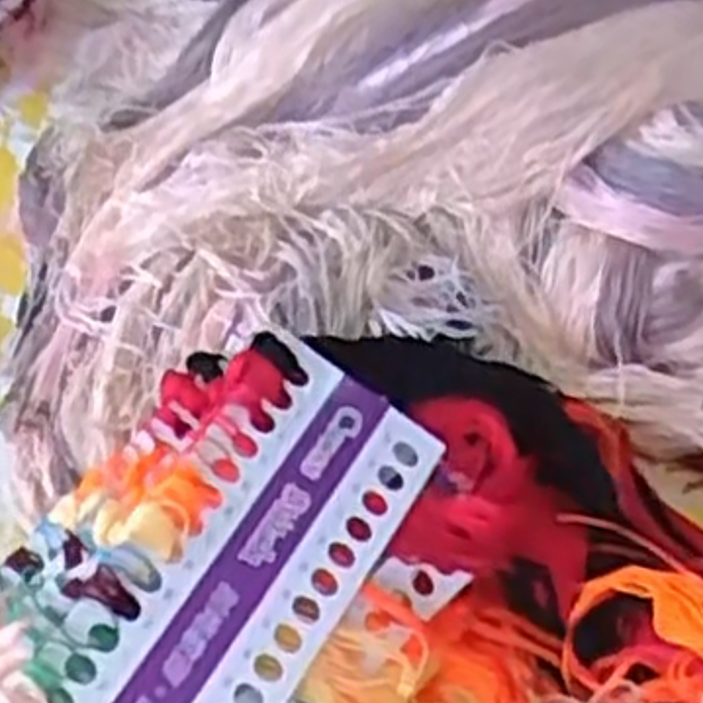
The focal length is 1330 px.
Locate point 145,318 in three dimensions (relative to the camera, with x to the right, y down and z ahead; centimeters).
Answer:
(-10.6, -1.7, 68.9)

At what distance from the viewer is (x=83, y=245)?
0.727 metres

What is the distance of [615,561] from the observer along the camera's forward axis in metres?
0.595

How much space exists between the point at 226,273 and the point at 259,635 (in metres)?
0.229

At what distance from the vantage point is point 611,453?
63.5 centimetres

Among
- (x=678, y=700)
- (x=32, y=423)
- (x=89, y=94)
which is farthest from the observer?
(x=89, y=94)

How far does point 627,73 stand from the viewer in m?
0.715

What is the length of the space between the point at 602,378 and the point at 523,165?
0.122m

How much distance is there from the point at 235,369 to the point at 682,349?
0.267 m

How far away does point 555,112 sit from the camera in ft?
2.329

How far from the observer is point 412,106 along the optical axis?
0.730m

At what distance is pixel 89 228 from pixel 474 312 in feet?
0.725

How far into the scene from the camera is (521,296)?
2.294 ft

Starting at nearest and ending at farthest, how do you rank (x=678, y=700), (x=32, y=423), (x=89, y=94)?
(x=678, y=700) < (x=32, y=423) < (x=89, y=94)

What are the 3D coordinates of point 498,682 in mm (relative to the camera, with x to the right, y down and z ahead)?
(66, 147, 589)

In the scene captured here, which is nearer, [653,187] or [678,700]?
[678,700]

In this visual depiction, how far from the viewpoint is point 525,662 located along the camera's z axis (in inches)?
23.39

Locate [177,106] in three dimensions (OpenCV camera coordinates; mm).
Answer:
(-105, -148, 805)

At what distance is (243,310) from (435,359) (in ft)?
0.339

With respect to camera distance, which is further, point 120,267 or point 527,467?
point 120,267

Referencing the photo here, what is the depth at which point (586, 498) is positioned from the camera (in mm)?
606

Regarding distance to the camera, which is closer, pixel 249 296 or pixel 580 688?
pixel 580 688

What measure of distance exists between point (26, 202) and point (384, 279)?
219mm
